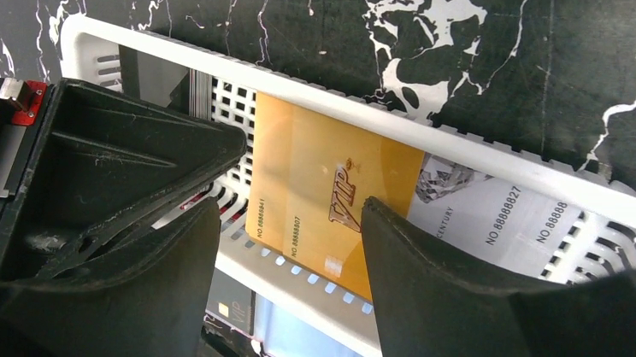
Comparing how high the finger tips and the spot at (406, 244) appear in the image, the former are higher.
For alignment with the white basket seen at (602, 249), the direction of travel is right.
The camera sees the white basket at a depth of 5.3in.
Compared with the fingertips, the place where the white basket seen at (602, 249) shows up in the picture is lower.
